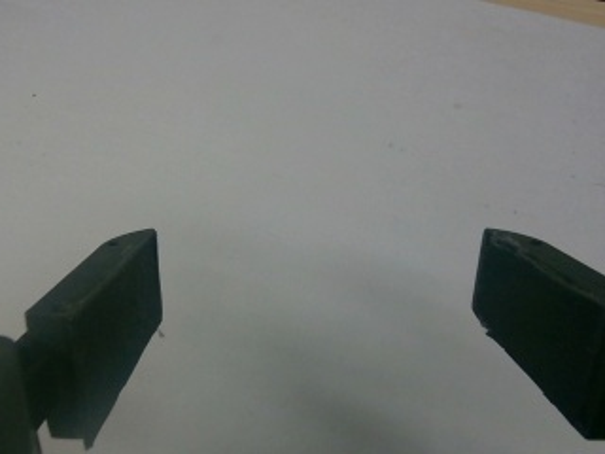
Input: What's the distance from my viewpoint to the spot at pixel column 78, row 69? [meters] Leave out the unit.
Output: 0.227
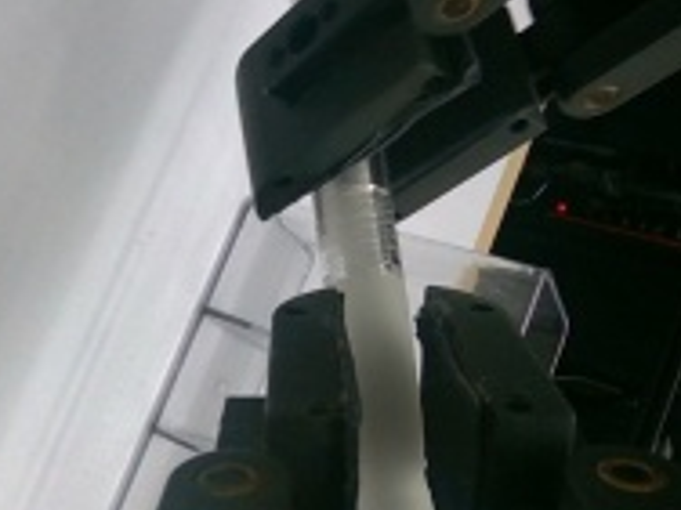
Input: What's the distance from my viewpoint to the spot at pixel column 581, row 262? [meters] Leave out the unit.
Output: 1.845
